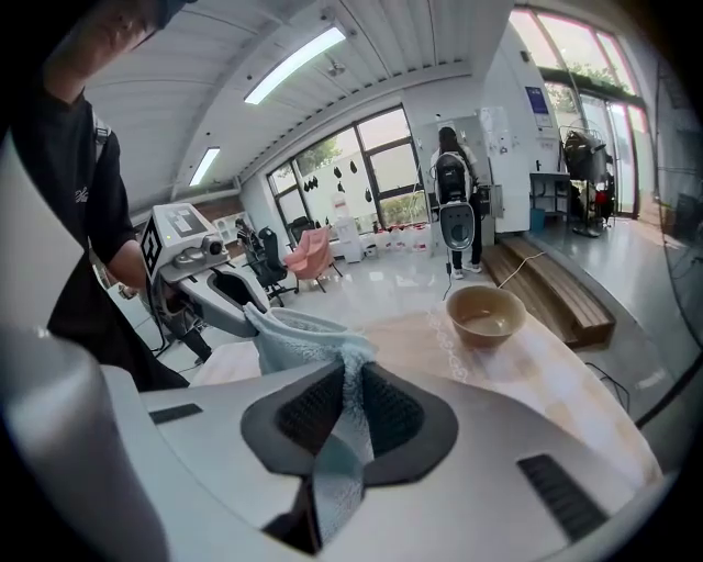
Prompt: Between point 261,154 and point 499,223, which is further from where the shot was taken? Reply in plain English.
Response: From the camera's viewpoint, the farther of point 499,223 and point 261,154 is point 261,154.

Prompt: How far off is point 249,313 from whoever took this picture (meters)? Reply in plain English.
Response: Point 249,313 lies at roughly 0.15 metres from the camera.

Prompt: depth from camera for point 264,156
In meters, please. Reply in plain English.
Response: In camera coordinates, point 264,156 has a depth of 3.12 metres.

Prompt: how far away is point 252,160 from the camera in this shot
In meters, please. Reply in plain English.
Response: Point 252,160 is at a depth of 3.20 metres.

Prompt: Range to point 416,187 (meters)? Reply in plain English.
Response: From the viewpoint of this photo, point 416,187 is 2.67 metres away.

